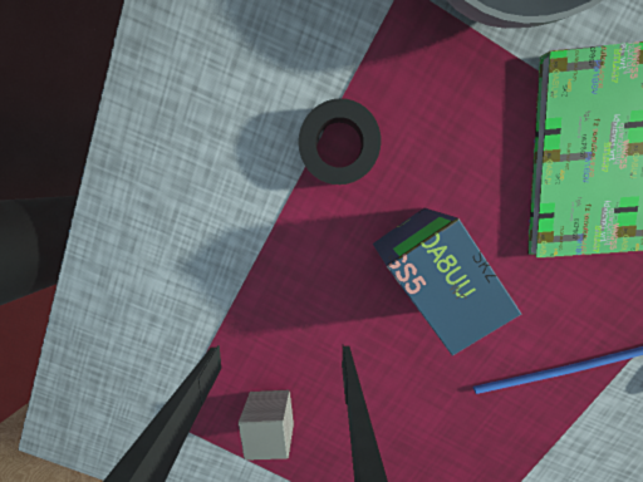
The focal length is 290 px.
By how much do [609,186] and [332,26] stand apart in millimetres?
220

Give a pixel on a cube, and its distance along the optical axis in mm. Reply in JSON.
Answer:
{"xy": [266, 424], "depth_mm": 224}

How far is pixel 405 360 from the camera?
24.7 centimetres

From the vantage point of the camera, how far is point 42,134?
0.436 metres

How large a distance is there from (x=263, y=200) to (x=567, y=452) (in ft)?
1.130

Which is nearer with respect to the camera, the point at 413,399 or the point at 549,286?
the point at 549,286

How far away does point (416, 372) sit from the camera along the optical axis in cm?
24.9

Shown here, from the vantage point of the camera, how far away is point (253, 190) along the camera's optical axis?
0.223 meters

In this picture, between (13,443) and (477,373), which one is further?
(13,443)

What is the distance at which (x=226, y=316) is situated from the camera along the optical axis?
0.244 meters

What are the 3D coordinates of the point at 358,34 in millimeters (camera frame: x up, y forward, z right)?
(140, 200, 25)

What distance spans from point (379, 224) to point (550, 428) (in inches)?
9.32

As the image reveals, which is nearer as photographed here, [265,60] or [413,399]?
[265,60]

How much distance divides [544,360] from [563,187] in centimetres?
14.2

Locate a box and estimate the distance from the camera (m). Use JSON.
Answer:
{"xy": [446, 278], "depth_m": 0.168}

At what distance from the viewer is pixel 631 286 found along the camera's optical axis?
0.228 m

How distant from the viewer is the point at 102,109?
8.46 inches

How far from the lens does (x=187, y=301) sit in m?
0.244

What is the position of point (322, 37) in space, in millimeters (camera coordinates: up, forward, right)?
(139, 201, 0)
